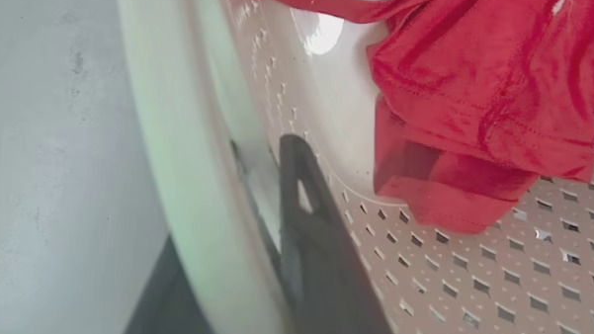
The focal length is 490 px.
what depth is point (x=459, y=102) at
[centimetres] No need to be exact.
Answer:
About 26 cm.
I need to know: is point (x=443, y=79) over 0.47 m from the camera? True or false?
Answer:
False.
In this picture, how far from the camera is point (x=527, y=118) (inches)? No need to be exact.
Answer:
About 10 in.
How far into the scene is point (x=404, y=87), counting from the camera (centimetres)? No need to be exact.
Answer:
About 26 cm.
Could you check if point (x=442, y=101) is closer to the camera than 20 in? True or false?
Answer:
True.
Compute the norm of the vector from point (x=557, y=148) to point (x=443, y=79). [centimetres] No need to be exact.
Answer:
About 7 cm.
